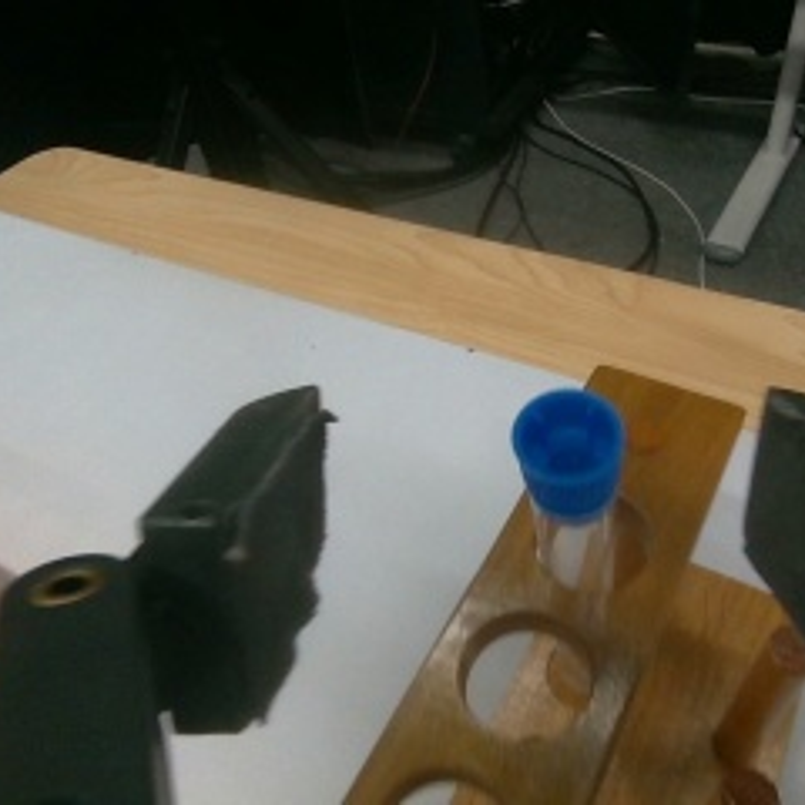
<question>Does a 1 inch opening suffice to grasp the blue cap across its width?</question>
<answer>Yep.</answer>
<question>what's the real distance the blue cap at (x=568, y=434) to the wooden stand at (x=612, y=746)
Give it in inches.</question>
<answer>2.1 inches.</answer>
